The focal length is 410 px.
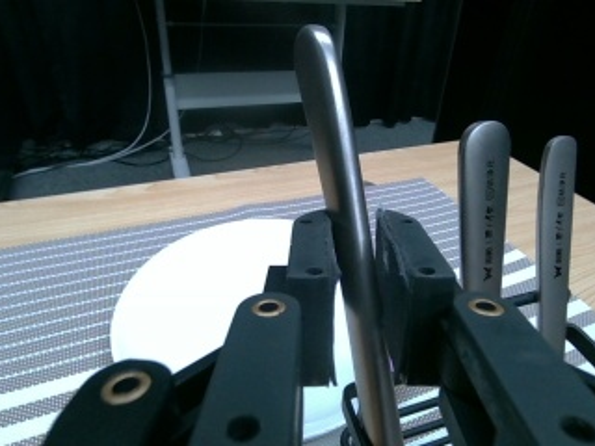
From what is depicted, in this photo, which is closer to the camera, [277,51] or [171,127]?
[171,127]

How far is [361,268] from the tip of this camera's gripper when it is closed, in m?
0.027

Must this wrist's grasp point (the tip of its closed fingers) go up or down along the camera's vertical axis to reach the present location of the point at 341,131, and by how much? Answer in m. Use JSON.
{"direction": "up", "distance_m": 0.026}

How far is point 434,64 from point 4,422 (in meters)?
2.458

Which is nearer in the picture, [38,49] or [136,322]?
[136,322]

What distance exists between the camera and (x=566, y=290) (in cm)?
10.4

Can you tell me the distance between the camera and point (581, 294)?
327 mm

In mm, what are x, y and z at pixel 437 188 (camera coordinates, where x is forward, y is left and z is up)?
(462, -163, 40)

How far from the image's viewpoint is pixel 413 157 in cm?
53.3

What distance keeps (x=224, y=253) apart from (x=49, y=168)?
166.7 centimetres

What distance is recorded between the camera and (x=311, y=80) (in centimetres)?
8.4

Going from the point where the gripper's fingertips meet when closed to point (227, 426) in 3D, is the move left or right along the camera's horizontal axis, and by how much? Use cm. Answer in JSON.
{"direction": "left", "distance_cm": 2.2}

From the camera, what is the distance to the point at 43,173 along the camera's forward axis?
1.644 metres

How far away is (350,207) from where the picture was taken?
0.276 feet

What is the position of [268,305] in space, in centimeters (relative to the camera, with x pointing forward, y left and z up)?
(7.3, 0.5, -1.5)

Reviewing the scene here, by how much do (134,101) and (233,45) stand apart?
50.2cm

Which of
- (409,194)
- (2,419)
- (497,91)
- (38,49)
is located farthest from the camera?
(38,49)

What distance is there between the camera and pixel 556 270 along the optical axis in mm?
108

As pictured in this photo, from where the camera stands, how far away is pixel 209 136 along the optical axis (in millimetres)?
2022

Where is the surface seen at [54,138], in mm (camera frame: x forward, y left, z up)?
(1809, 1065, 372)

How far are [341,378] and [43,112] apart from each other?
1931 mm

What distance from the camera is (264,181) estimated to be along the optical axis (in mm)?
461

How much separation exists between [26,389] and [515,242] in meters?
0.405

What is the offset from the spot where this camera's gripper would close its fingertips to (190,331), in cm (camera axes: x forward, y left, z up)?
(16.4, 8.6, -6.6)

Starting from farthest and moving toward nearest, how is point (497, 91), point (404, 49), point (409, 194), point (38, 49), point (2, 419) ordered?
point (404, 49)
point (38, 49)
point (497, 91)
point (409, 194)
point (2, 419)

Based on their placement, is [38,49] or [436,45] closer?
[38,49]
